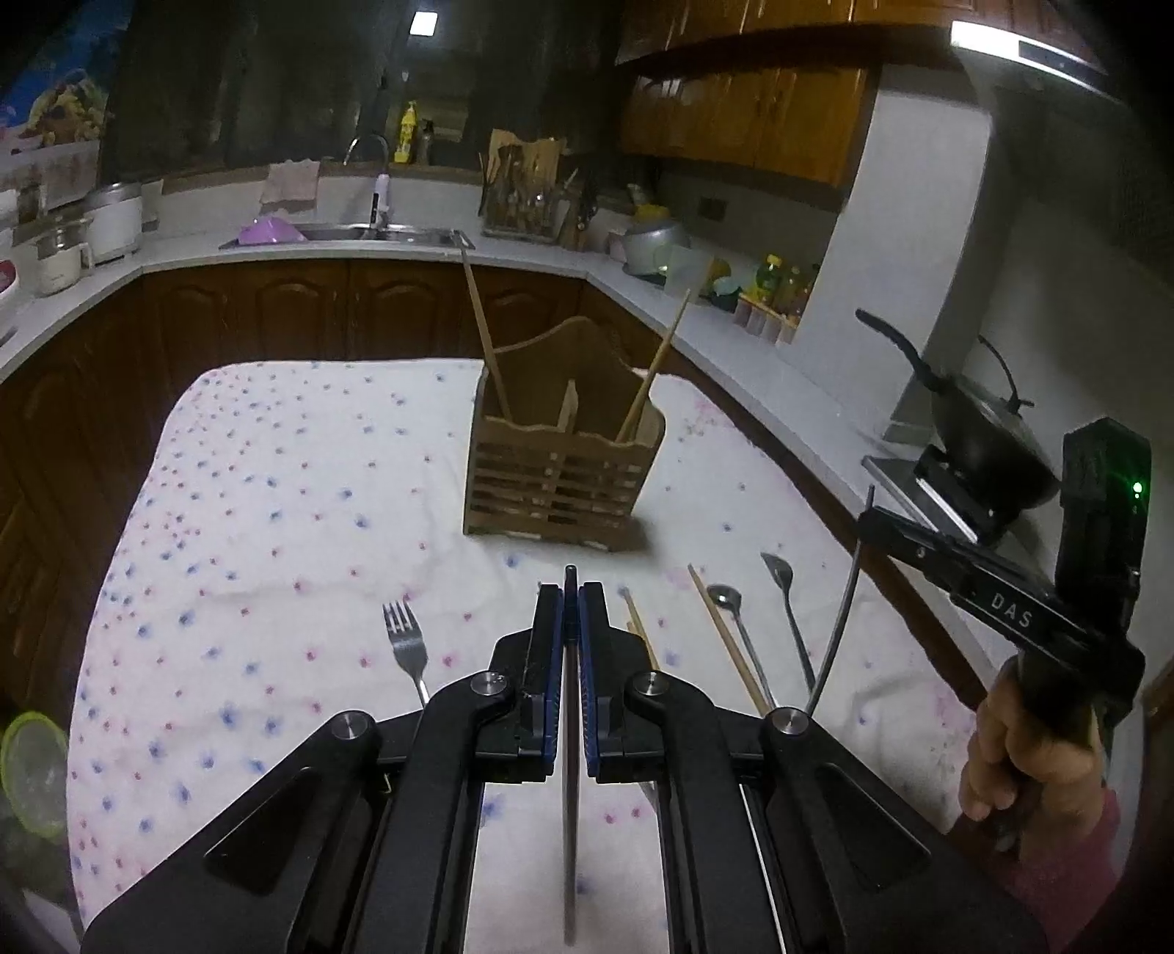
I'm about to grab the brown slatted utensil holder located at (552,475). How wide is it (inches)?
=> 5.7 in
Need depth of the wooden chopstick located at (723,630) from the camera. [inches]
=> 14.2 in
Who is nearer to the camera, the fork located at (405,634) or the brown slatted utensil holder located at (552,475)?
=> the fork
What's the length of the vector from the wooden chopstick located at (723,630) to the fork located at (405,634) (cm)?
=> 26.0 cm
